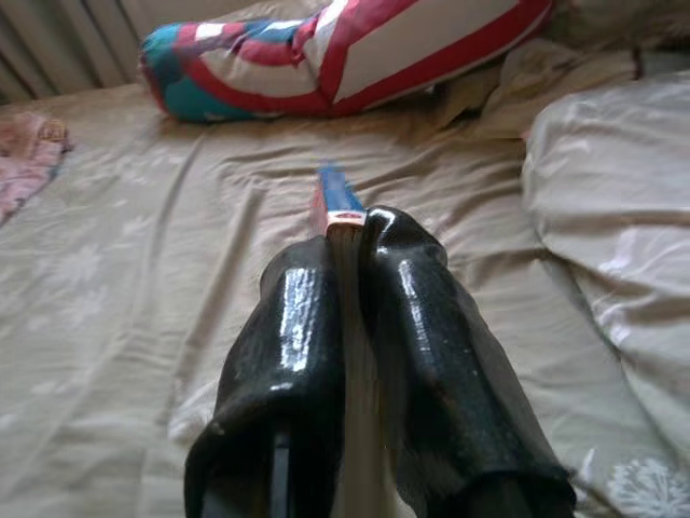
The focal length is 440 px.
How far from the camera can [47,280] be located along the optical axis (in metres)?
0.618

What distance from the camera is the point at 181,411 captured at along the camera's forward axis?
1.289ft

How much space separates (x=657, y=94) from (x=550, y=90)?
0.214 metres

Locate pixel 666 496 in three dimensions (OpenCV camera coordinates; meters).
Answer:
(0.206, 0.152, 0.270)

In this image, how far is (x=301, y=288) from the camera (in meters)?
0.067

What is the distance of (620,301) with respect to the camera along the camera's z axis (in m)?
0.339

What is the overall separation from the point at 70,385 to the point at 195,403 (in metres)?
0.155

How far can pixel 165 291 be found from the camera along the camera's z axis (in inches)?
21.44

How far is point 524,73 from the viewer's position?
0.675m

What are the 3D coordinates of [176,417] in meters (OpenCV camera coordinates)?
(-0.148, 0.146, 0.388)

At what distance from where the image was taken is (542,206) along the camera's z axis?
0.472 m

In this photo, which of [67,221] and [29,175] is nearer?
[67,221]

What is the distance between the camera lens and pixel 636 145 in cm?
42.2

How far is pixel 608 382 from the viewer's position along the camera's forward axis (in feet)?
1.111

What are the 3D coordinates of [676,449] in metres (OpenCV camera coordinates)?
(0.208, 0.119, 0.264)

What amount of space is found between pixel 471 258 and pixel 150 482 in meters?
0.380

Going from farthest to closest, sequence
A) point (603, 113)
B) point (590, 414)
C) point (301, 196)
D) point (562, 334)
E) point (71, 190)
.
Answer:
point (71, 190) > point (301, 196) > point (603, 113) > point (562, 334) > point (590, 414)

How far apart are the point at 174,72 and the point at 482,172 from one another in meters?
0.695

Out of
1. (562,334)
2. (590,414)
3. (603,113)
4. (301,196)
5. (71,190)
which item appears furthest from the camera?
(71,190)

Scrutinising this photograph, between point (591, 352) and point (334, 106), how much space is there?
64.6 cm

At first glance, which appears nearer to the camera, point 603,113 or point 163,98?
point 603,113

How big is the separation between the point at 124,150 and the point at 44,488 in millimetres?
767

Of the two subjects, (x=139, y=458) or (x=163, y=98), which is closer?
(x=139, y=458)
